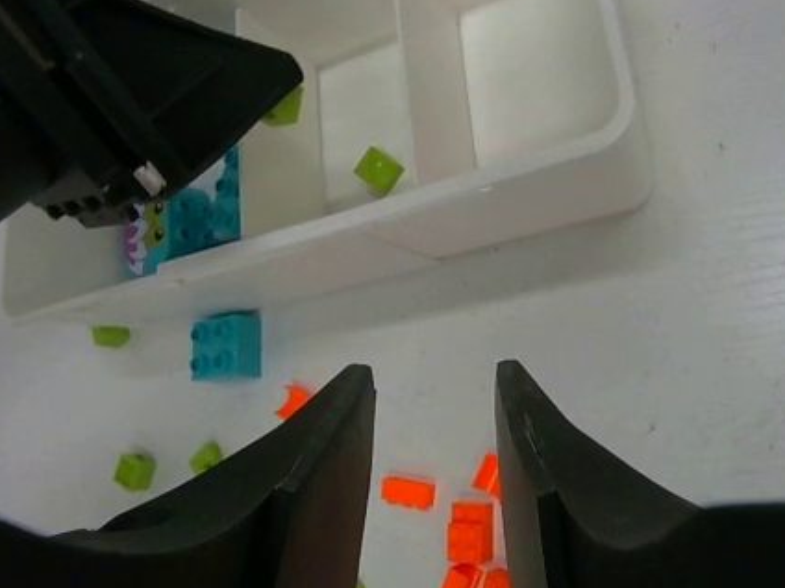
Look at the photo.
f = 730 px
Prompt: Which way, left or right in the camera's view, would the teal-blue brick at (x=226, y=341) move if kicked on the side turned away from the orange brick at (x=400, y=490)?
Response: right

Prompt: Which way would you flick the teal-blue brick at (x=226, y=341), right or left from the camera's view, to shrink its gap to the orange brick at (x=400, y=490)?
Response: right

